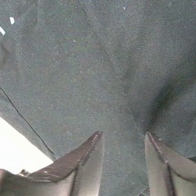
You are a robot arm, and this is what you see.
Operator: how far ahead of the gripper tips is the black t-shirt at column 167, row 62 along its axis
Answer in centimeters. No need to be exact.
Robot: About 4 cm
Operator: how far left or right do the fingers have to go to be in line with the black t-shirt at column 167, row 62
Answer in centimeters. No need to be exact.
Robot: Right by 3 cm
